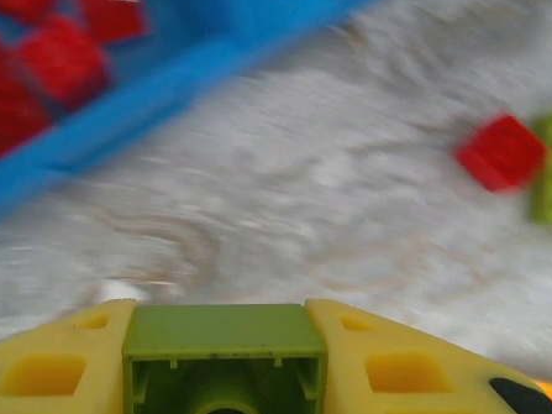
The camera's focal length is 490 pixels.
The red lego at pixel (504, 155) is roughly 0.04 meters across.
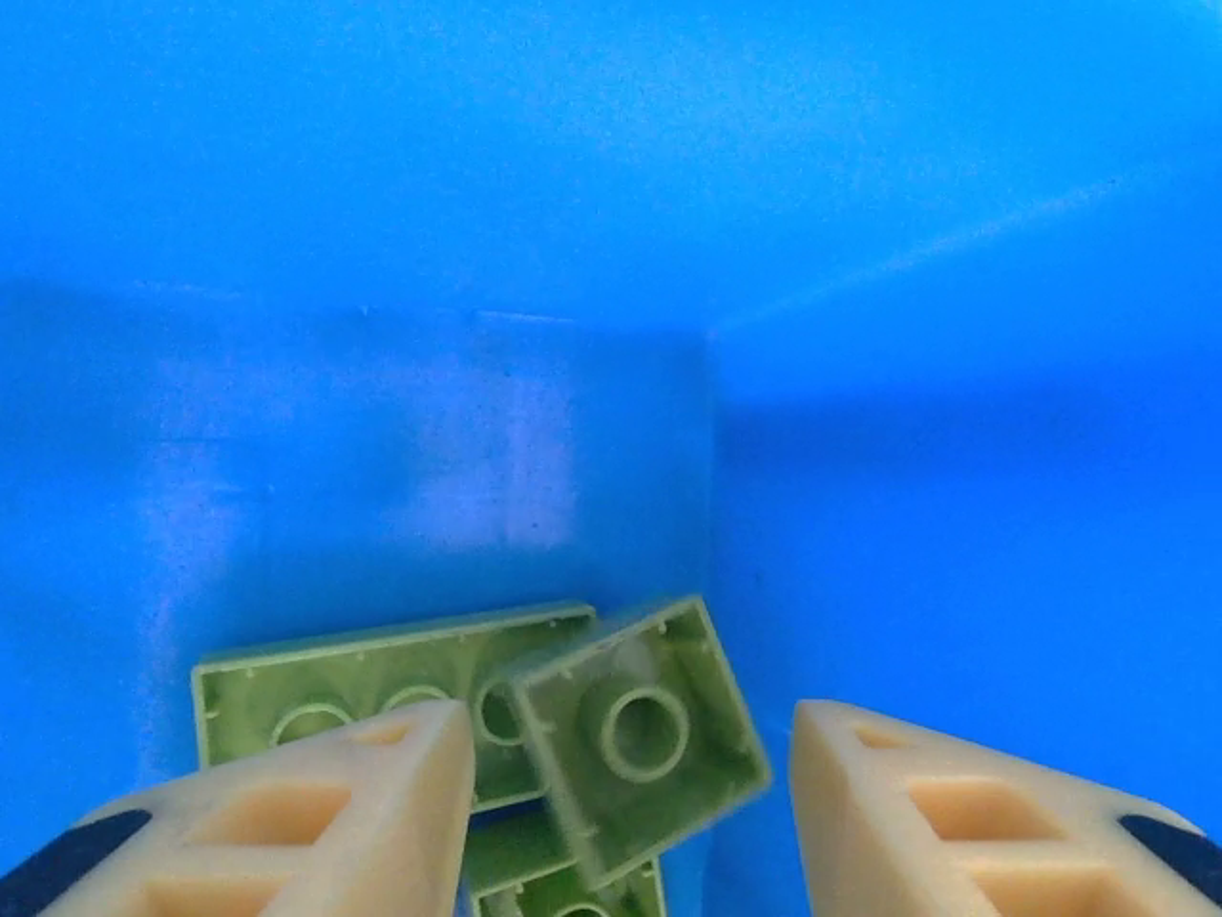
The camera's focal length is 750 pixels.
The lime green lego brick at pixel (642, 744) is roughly 0.03 meters across.
